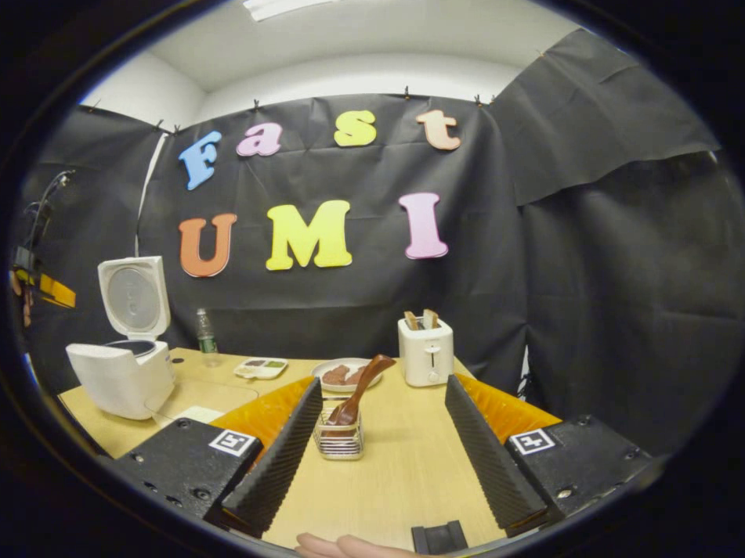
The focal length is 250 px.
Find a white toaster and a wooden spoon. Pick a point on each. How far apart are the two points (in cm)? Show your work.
White toaster: at (427, 343), depth ≈ 56.9 cm
Wooden spoon: at (343, 415), depth ≈ 33.0 cm
Gap in the image plane ≈ 17.8 cm
Depth gap = 56.9 - 33.0 = 23.9 cm
Straight-line distance = √(gap in the image plane² + depth gap²) = √(17.8² + 23.9²) = 29.8 cm
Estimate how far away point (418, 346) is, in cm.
57.2
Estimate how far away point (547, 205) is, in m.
0.774
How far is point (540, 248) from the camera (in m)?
0.840
